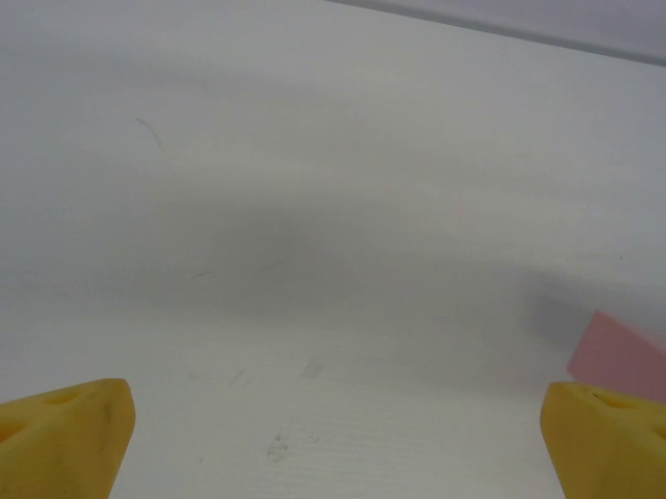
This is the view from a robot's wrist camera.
pixel <486, 381> or pixel <319, 183> in front: Pixel <486, 381>.
nearest pick (pixel <592, 430>, pixel <126, 137>): Pixel <592, 430>.
pixel <369, 383> depth value: 10.8 in.
